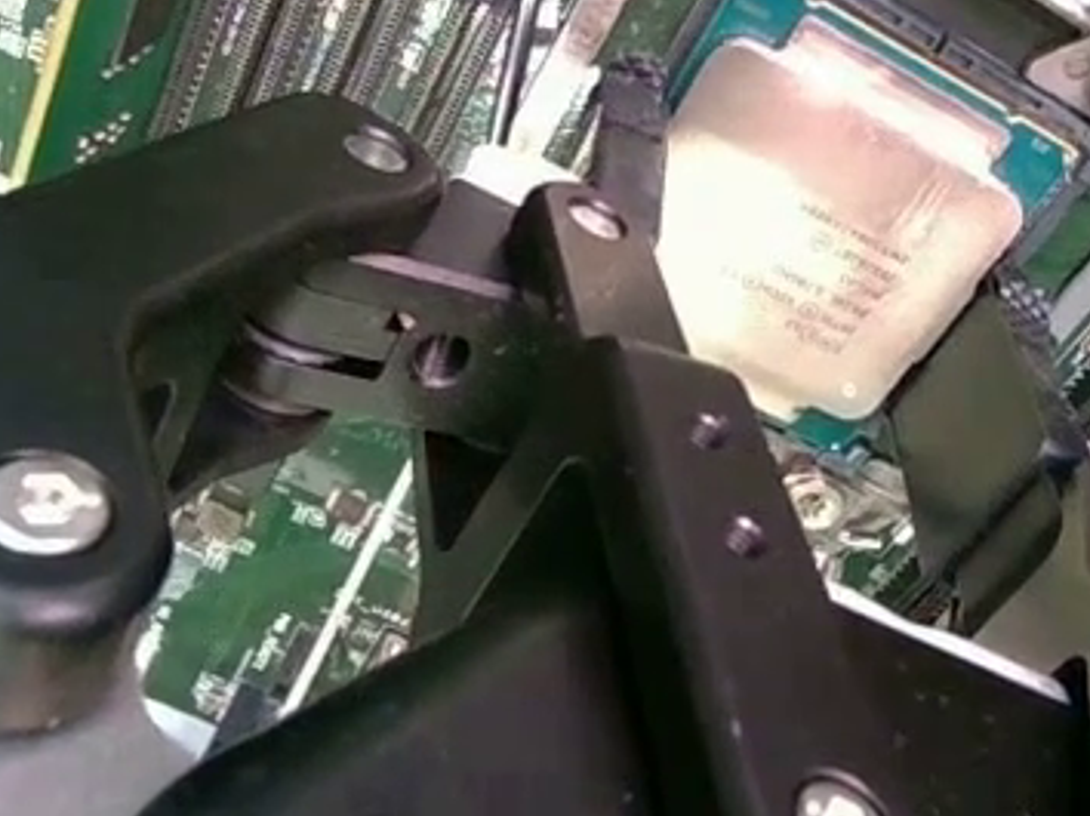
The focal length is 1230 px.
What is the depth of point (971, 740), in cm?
8.2
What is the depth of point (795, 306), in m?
0.148
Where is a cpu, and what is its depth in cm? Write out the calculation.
Pixel: (826, 244)
Endpoints: (671, 120), (963, 305)
Size in the image = sqrt((963 - 671)^2 + (305 - 120)^2) = 346 px
Actual size: about 4.1 cm
Depth = focal length * actual size / size in the image = 1230 * 4.1 / 346 = 14.6 cm
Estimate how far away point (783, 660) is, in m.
0.069
